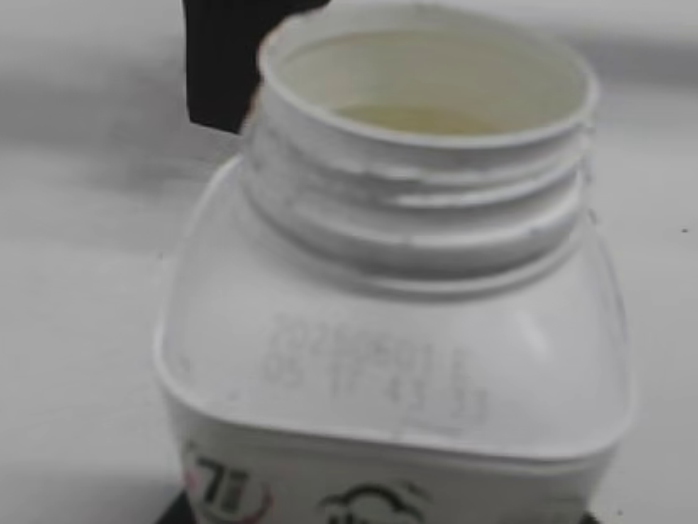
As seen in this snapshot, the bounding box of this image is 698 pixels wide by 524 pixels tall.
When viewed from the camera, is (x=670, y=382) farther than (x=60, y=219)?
No

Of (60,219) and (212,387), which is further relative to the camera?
(60,219)

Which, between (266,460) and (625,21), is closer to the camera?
(266,460)

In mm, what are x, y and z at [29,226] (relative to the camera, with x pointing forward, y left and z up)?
(261, 99, 11)

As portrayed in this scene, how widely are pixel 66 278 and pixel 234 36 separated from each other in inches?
3.49

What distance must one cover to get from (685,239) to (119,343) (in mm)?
182

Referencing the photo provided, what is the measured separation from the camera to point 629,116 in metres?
0.34

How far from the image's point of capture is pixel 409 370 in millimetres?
84

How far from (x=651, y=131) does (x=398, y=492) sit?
0.920 ft

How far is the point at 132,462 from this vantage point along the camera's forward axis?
194 millimetres

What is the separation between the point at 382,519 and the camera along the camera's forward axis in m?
0.09

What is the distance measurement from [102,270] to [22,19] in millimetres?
182

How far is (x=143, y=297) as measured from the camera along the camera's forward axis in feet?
0.79

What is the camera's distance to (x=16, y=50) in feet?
1.15

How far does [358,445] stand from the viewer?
82 mm

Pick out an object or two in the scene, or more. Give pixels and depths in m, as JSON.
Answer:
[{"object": "bottle", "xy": [395, 419], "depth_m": 0.082}]

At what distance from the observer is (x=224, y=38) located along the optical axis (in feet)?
0.85

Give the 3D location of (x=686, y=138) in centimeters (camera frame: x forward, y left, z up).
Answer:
(32.8, -13.2, 4.8)
